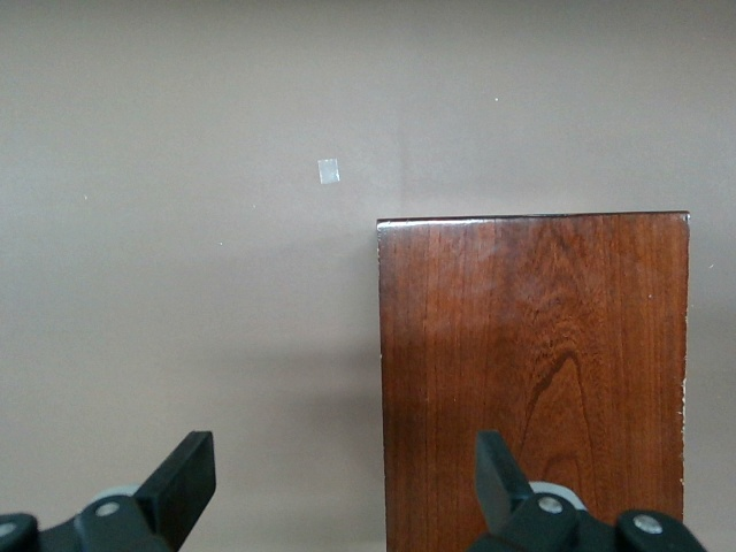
Please determine whether the point at (x=654, y=464) is closer to the camera than the point at (x=130, y=523).
No.

From the camera's point of view, which is nearer: the point at (x=435, y=130) or the point at (x=512, y=322)?
The point at (x=512, y=322).

Determine whether the point at (x=706, y=97) is located at a distance greater than 0.31 m from the camera.
Yes.

Tell me how far into the scene the point at (x=374, y=59) sits, measured from the camera. Give it in meters. A rough figure will do.
0.56 m.

The point at (x=374, y=59) from the point at (x=435, y=130), distance, in meters? A rough figure will do.
0.12 m.

